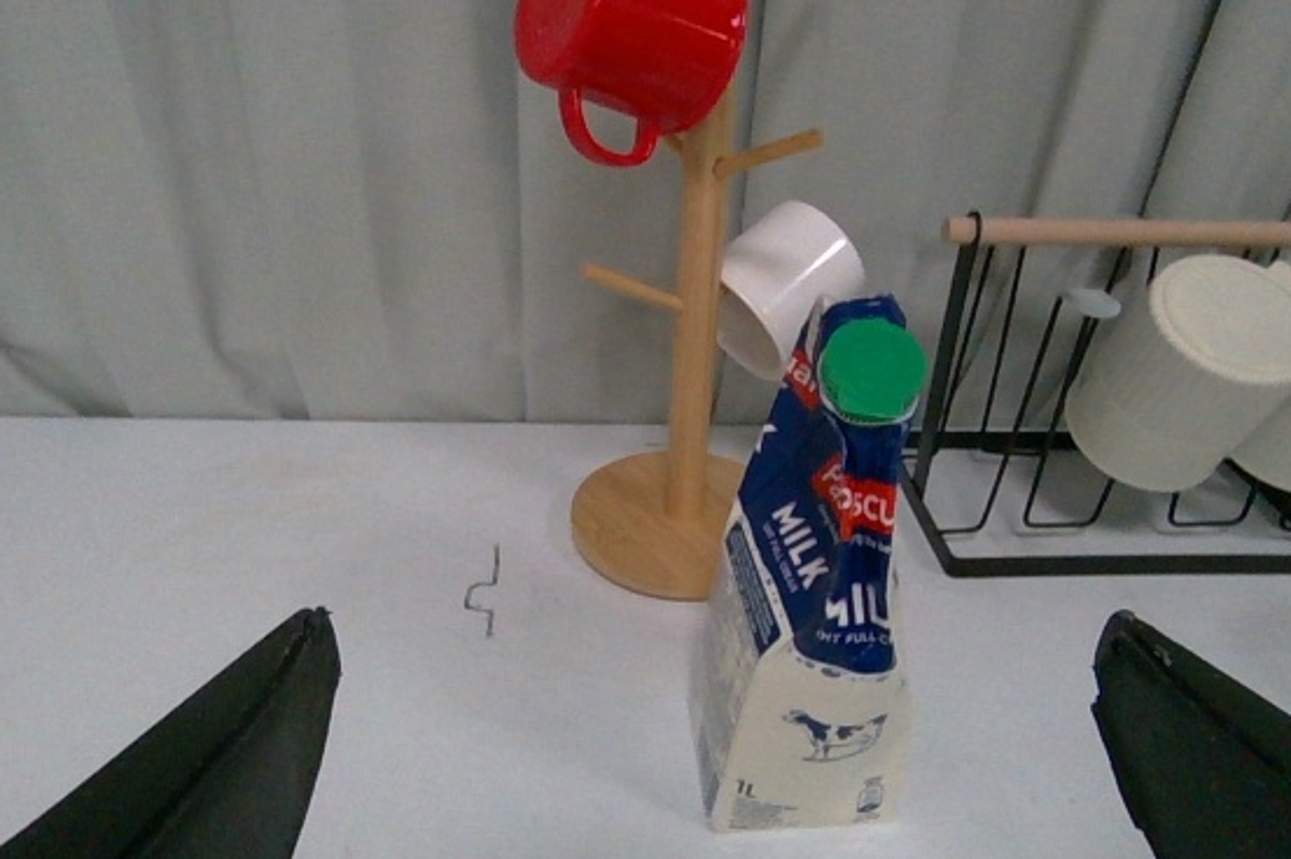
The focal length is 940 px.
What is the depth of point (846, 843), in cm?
36.7
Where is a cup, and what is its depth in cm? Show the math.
Position in the image: (631, 22)
Endpoints: (517, 8), (727, 81)
Apparent size = √((727 − 517)² + (81 − 8)²) = 222 px
Real size ≈ 9.0 cm
Distance = focal length × real size / apparent size = 940 × 9.0 / 222 = 38.1 cm
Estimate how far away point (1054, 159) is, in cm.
51.1
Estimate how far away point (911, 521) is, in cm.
54.7
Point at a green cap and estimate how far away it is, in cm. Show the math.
Position in the image: (871, 360)
Endpoints: (820, 369), (925, 369)
Apparent size = 925 − 820 = 105 px
Real size ≈ 3.1 cm
Distance = focal length × real size / apparent size = 940 × 3.1 / 105 = 27.8 cm
